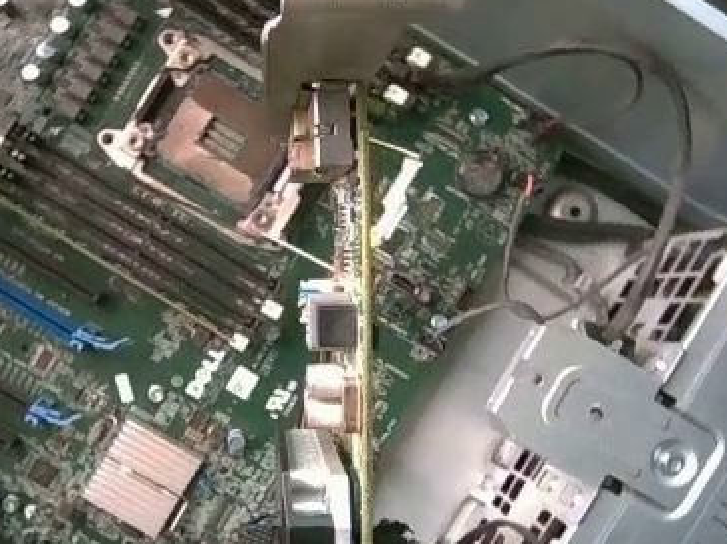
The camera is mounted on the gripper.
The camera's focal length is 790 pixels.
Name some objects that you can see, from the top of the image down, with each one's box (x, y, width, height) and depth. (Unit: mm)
- black cable: [411, 40, 237, 77]; 341 mm
- black cable: [602, 62, 93, 281]; 299 mm
- black cable: [520, 214, 134, 30]; 394 mm
- black cable: [518, 236, 90, 88]; 397 mm
- silver heatsink: [83, 419, 120, 119]; 369 mm

